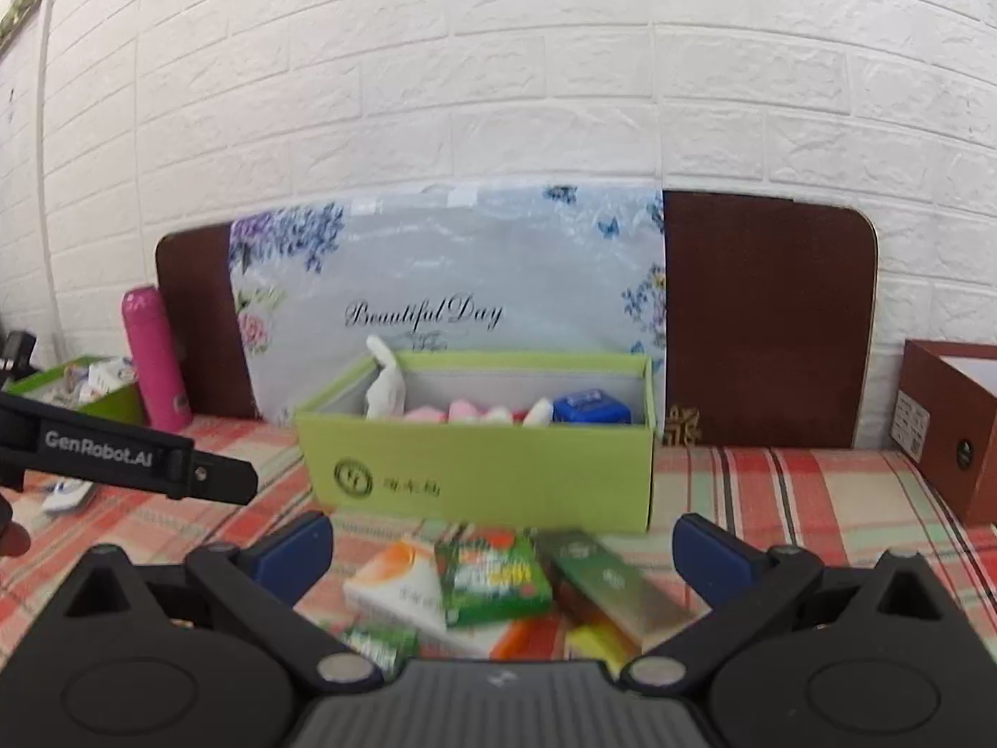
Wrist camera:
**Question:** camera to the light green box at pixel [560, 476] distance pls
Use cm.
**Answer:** Estimated at 36.5 centimeters.

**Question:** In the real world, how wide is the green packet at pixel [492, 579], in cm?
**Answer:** Roughly 6.0 centimeters.

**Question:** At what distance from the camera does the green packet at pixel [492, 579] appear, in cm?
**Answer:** That's 29.2 centimeters.

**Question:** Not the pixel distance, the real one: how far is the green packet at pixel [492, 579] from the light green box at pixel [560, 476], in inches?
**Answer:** Just about 3.9 inches.

